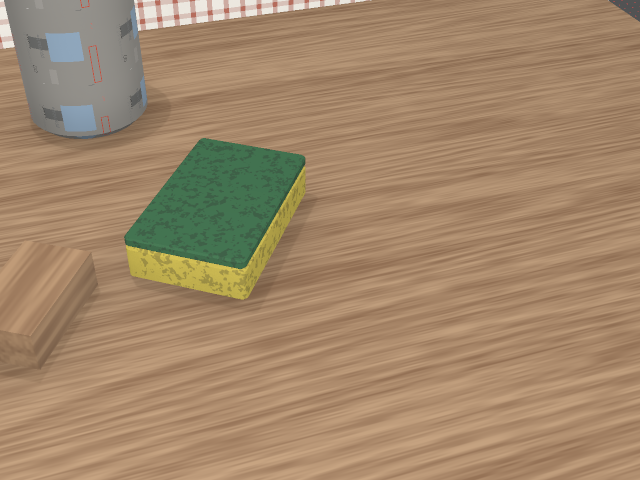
Prompt: The block at (41, 300) closer than the spot at (101, 110)?
Response: yes

Prompt: What's the z-distance of the sponge at (217, 218) from the camera?
Response: Maybe 0.49 metres.

Prompt: Could you tell me how far apart the spot at (101, 110) and the sponge at (217, 218) really are?
Response: Just about 0.16 metres.

Prompt: Camera distance of the spot at (75, 236)?
Response: Close to 0.53 metres.

